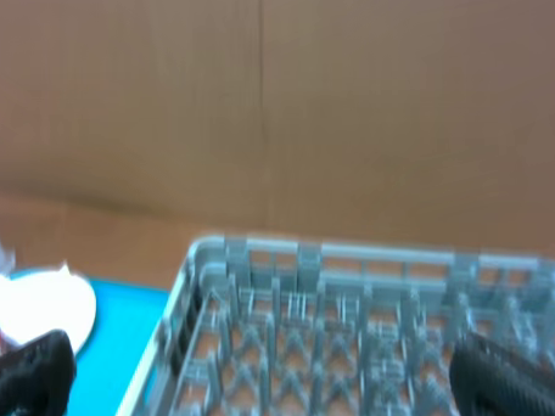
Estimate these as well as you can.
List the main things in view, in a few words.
Grey rack, white round plate-like object, bright blue surface, brown backdrop, dark gripper fingers

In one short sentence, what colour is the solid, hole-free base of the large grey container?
The base isn't solid; it is an open lattice with gaps.

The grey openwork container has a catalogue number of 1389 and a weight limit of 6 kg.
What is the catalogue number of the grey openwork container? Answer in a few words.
Catalogue number 1389

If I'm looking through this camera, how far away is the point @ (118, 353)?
around 48.7 cm

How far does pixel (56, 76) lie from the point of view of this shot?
around 60.7 cm

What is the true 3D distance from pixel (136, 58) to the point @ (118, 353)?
around 40.3 cm

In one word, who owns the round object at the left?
Unknown

